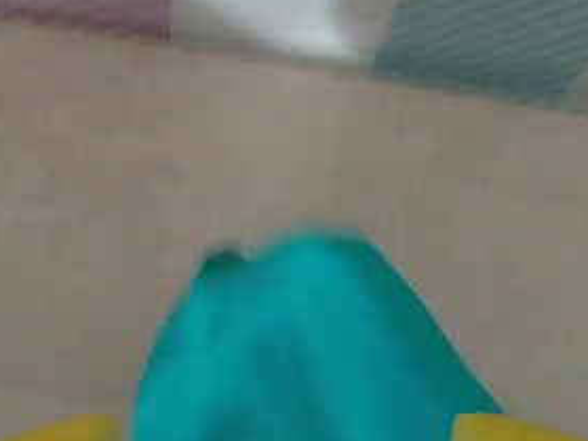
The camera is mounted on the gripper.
Taking depth into account, pixel x=169, y=66 and pixel x=439, y=127 are 115 mm apart.
Taking depth into account, pixel x=519, y=146 and pixel x=100, y=157 are 172 mm apart.
Taking depth into account, pixel x=20, y=216 and pixel x=530, y=385 are 199 mm apart.
Pixel x=169, y=66 sits 337 mm from the camera.
The distance from the camera to pixel x=100, y=157 is 319 mm.
Measured from the camera, pixel x=530, y=385 is 314 mm away.
